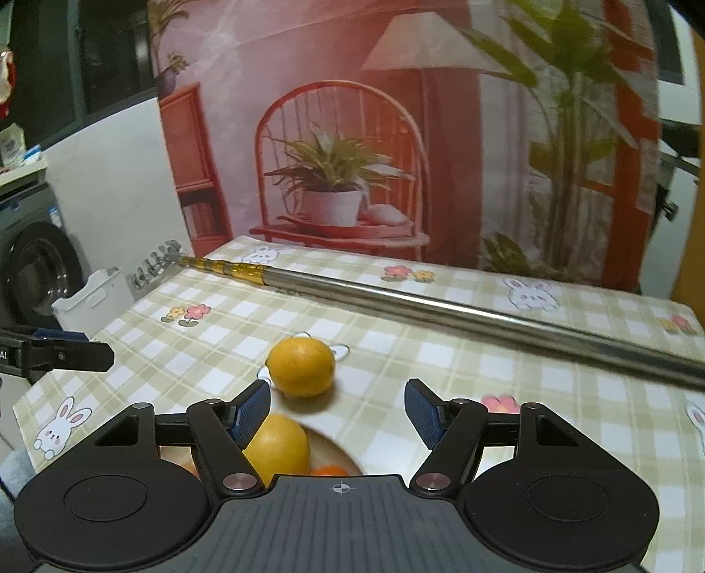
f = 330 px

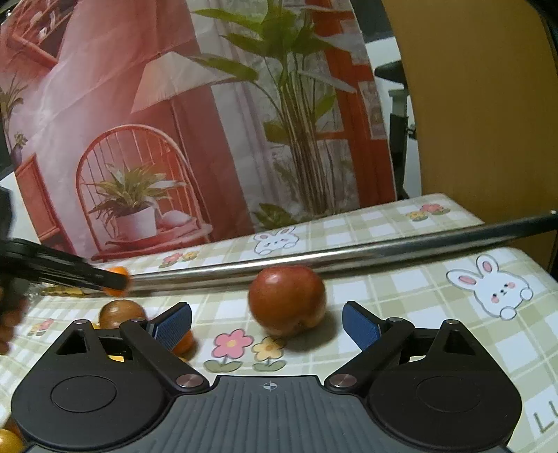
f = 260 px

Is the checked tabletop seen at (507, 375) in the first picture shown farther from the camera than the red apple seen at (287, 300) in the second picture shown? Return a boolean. True
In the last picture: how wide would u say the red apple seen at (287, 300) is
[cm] 6.8
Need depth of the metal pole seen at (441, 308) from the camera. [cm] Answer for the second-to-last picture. 36.2
